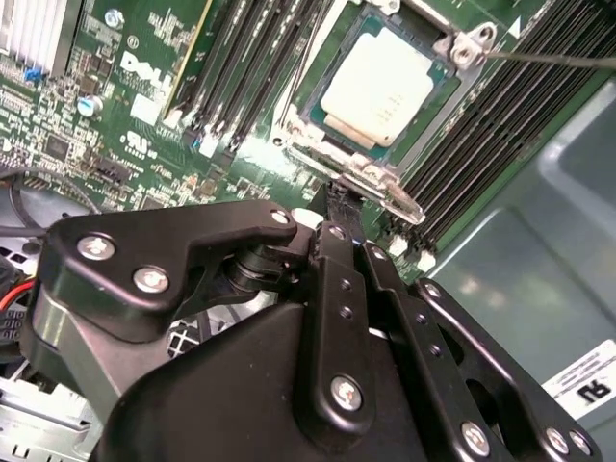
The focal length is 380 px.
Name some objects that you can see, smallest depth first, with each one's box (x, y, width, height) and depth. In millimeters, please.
- black memory slot: [182, 0, 67, 112], 167 mm
- black memory slot: [232, 0, 95, 148], 168 mm
- silver heat sink: [0, 0, 83, 76], 169 mm
- black memory slot: [198, 0, 81, 124], 175 mm
- black memory slot: [406, 0, 210, 241], 184 mm
- black memory slot: [218, 1, 73, 126], 189 mm
- green motherboard: [0, 0, 559, 211], 192 mm

